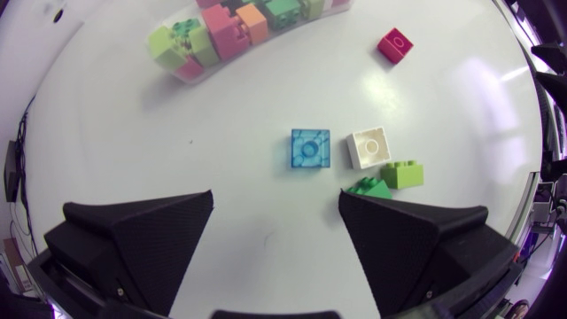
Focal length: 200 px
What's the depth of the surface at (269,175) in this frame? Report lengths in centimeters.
18.0

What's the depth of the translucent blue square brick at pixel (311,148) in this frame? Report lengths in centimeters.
16.0

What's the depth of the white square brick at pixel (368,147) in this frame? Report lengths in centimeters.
16.0

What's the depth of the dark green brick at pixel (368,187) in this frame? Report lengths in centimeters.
15.2

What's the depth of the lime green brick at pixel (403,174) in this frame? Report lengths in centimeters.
14.5

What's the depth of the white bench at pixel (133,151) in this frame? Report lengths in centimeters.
18.8

